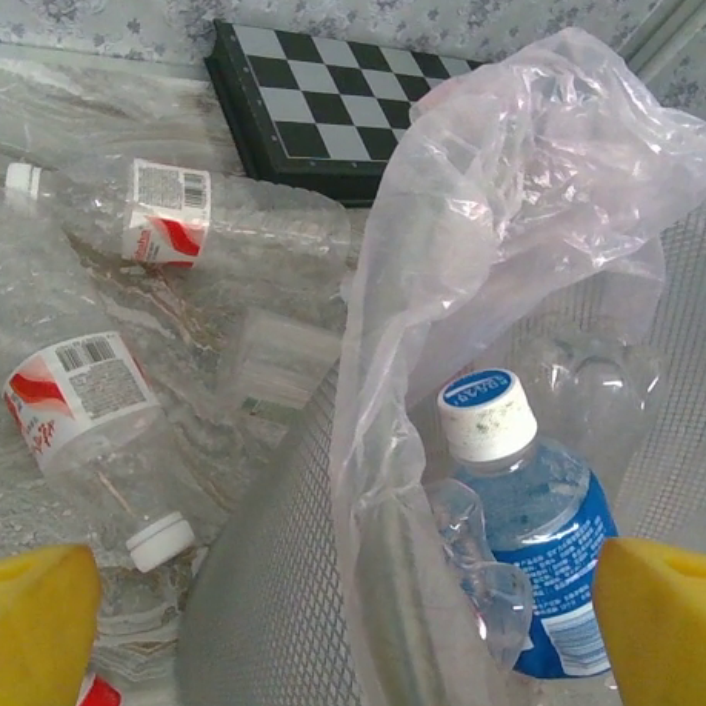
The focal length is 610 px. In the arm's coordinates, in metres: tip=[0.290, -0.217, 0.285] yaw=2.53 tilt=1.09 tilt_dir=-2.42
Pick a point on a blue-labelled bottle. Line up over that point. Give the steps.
Blue-labelled bottle: at (548, 516)
Where the gripper would land: (123, 696)
Error right in the image ≈ 0.104 m
Error up in the image ≈ 0.043 m
Image right, in the arm's axes = (cos(yaw), sin(yaw)) = (cos(2.53), sin(2.53)) = (-0.819, 0.574)
Image up, in the arm's axes = (-sin(yaw), cos(yaw)) = (-0.574, -0.819)
Move = error right · image right + error up · image up = 0.104 · (-0.819, 0.574) + 0.043 · (-0.574, -0.819) = (-0.110, 0.024) m
Goal = tip + move = (0.290, -0.217) + (-0.110, 0.024) = (0.180, -0.193) m
Distance to move = √((-0.110)² + 0.024²) = 0.113 m
Lined up before moving (within 0.02 m)? 0.113 ≥ 0.02, so no
